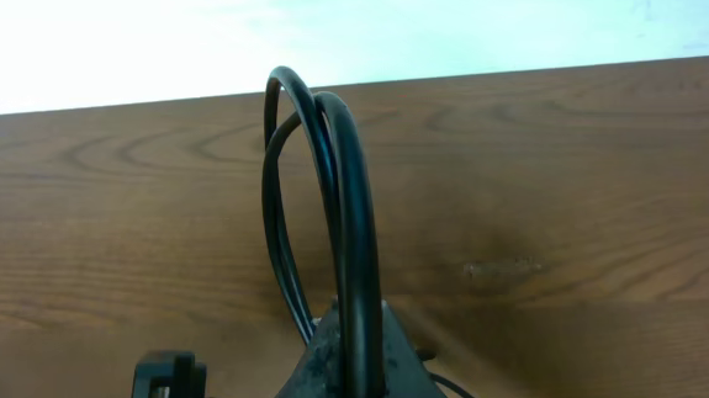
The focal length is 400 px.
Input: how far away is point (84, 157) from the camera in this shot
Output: Estimated at 57.9 cm.
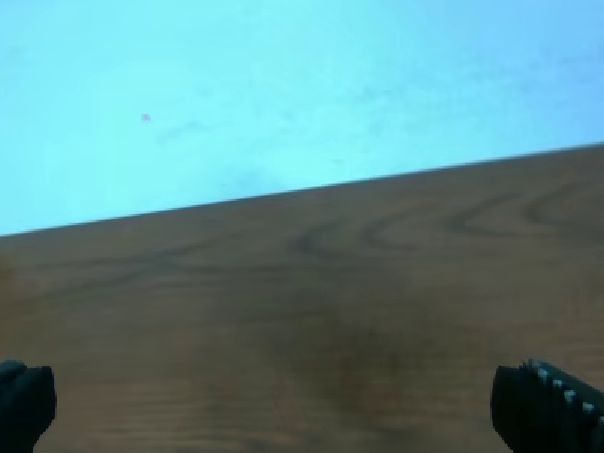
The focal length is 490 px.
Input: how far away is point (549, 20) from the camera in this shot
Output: Estimated at 53.9 cm.
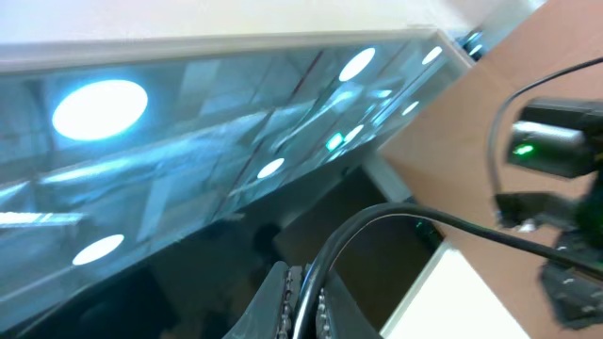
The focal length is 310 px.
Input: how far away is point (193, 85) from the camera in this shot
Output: Estimated at 53.8 cm.
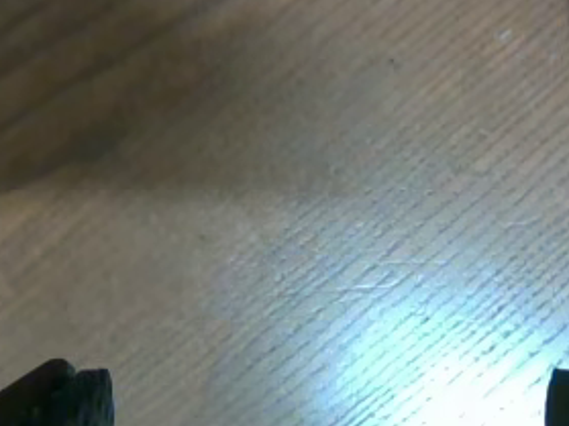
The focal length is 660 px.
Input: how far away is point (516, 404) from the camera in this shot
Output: Estimated at 21.6 cm.
